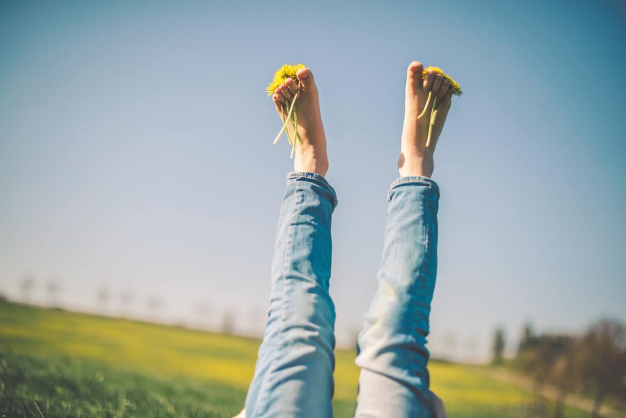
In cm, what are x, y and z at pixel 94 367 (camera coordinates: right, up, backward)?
(-242, -176, -422)

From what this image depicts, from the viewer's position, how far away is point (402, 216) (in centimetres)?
121

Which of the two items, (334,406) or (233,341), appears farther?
(233,341)

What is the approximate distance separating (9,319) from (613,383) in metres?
26.7

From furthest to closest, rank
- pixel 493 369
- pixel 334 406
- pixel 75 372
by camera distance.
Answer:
pixel 493 369
pixel 334 406
pixel 75 372

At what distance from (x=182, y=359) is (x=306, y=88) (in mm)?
20608

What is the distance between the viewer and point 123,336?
21.1m

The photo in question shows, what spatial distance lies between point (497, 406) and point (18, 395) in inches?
889

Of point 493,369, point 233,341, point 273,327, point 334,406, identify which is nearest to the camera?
point 273,327

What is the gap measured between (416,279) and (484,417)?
595 inches

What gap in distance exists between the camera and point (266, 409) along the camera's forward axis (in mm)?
955

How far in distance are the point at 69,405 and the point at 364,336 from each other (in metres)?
1.38

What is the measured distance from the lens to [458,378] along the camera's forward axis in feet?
79.5

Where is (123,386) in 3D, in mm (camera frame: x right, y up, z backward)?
(-1314, -1236, -2652)

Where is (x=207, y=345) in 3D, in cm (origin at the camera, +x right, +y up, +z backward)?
(-654, -846, -2362)

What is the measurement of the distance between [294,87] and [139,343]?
22.4 metres

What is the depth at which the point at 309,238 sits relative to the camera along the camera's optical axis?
3.94ft

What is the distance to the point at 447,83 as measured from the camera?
5.37 ft

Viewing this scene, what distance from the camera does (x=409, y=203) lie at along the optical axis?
123cm

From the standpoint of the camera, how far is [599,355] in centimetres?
1503

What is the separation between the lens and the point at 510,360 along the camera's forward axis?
33000mm

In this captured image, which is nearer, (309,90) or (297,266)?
(297,266)

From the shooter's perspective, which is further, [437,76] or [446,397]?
[446,397]
